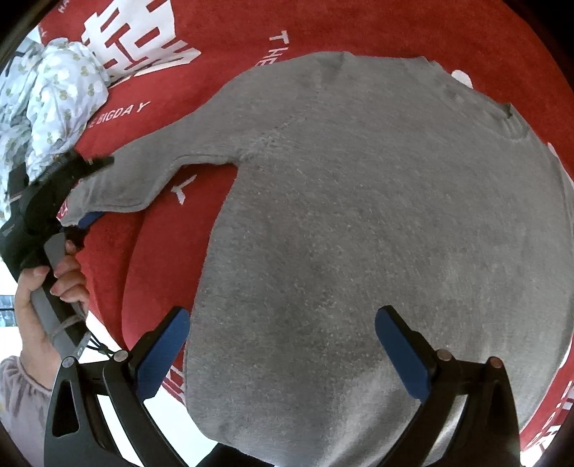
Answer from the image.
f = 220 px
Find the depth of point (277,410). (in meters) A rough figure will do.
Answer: 0.13 m
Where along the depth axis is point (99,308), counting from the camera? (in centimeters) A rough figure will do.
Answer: 24 cm
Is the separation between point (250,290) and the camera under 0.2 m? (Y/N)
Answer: Y
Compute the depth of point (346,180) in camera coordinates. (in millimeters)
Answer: 148 mm
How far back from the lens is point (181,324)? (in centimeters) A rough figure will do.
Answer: 10 cm
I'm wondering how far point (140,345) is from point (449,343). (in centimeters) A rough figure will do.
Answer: 18 cm
